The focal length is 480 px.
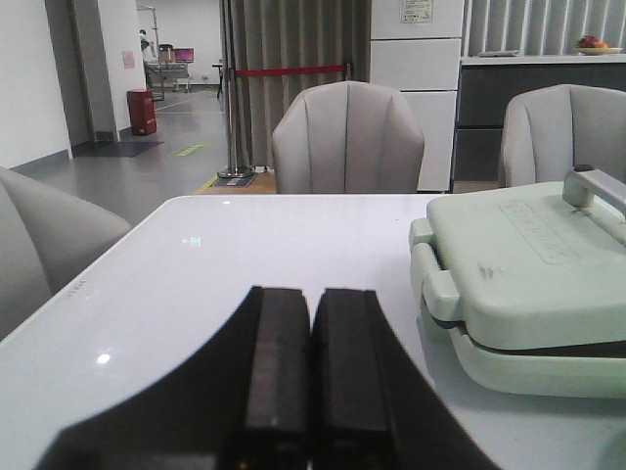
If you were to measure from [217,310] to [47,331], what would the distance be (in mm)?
170

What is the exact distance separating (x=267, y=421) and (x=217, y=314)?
47.2cm

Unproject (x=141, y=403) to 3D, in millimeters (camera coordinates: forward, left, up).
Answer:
(70, 25, -27)

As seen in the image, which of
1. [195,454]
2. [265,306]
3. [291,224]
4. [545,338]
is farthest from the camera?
[291,224]

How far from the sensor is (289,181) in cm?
152.4

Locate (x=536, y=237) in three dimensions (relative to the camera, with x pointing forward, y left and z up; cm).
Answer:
(42.3, -19.4, -2.0)

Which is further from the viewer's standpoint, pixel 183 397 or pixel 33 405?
pixel 33 405

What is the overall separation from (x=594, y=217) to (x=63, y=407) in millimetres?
478

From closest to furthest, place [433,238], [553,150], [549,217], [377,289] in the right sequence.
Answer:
[549,217] < [433,238] < [377,289] < [553,150]

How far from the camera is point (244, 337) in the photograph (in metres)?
0.091

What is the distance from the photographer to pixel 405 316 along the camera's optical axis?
1.674ft

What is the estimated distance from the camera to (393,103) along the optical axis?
152.5 centimetres

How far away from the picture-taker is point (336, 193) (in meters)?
1.614

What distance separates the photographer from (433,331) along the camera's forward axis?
44.4cm

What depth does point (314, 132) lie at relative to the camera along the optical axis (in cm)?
156.7

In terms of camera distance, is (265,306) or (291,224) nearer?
(265,306)

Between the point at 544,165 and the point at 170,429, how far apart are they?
1394 millimetres

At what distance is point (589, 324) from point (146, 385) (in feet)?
1.148

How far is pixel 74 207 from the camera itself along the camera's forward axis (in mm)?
746

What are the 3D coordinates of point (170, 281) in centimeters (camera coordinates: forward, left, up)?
(60.2, 17.8, -8.3)

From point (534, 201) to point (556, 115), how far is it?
949 millimetres

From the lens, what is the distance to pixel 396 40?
3020mm

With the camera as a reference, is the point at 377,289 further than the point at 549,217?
Yes
